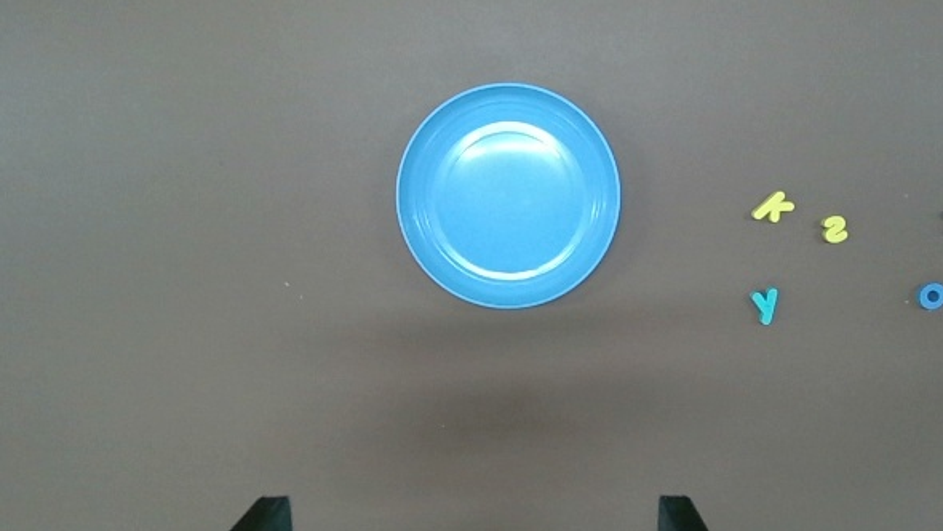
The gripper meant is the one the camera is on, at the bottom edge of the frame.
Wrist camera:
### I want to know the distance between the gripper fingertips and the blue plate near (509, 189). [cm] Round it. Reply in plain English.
Looks like 42 centimeters.

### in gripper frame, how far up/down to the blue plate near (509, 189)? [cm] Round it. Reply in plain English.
It's 10 centimeters up.

